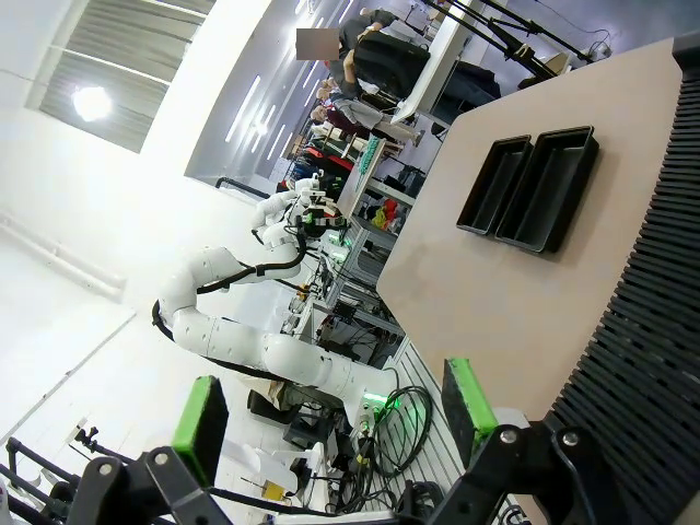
By my estimate, the spot at (252, 166) is 600.1 cm from the camera.
Of the two, the spot at (646, 80) and the spot at (302, 21), the one nearest the camera is the spot at (646, 80).
Taking depth into account, the spot at (417, 224) and the spot at (473, 395) are 98.6 cm apart.
The range offset of the spot at (315, 468) beyond the spot at (640, 208) is 83.2 cm.
In the comparison between the spot at (417, 224) and the spot at (473, 395), the closer to the camera is the spot at (473, 395).
